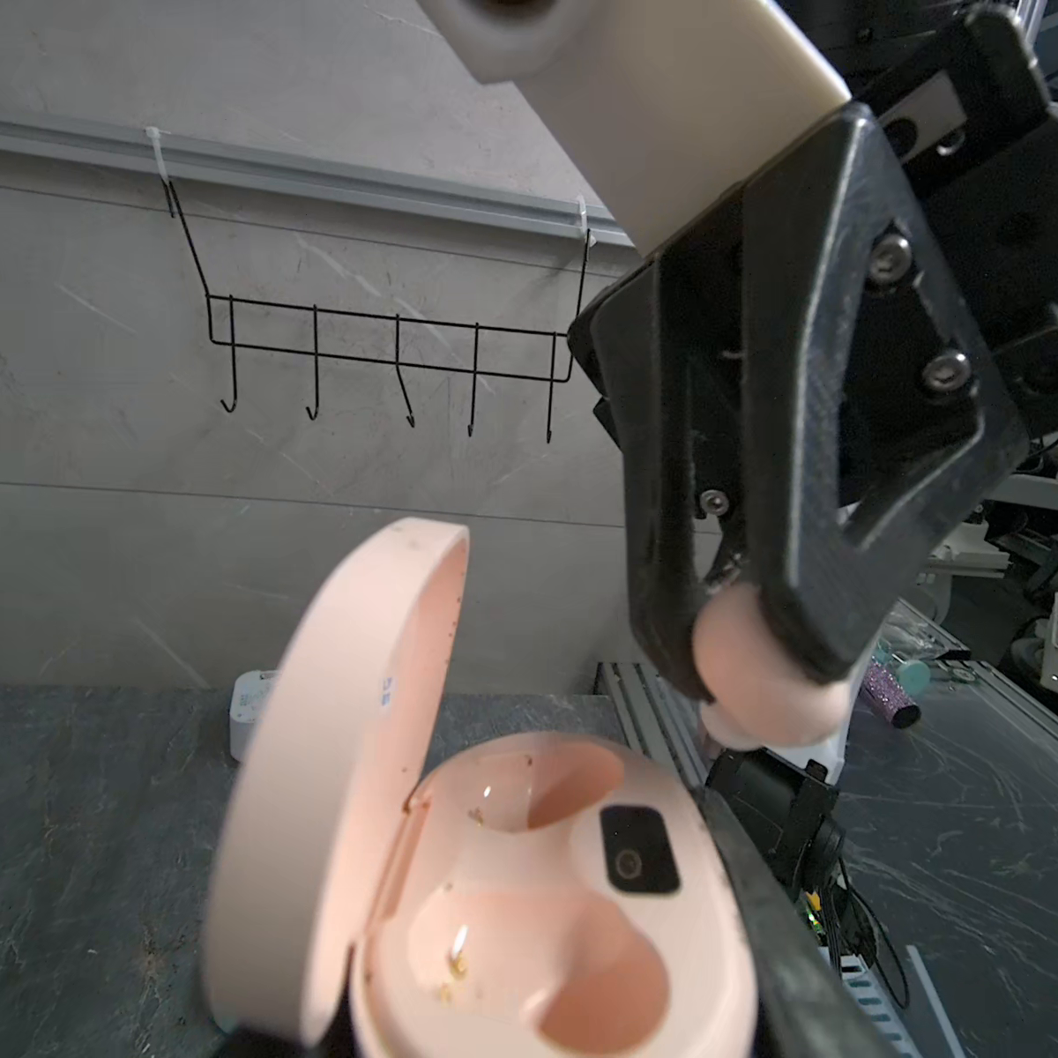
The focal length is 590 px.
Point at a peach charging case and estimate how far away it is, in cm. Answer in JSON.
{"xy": [522, 926], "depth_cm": 6.3}
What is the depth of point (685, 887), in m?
0.07
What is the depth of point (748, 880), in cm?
7.0
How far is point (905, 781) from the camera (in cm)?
63.2
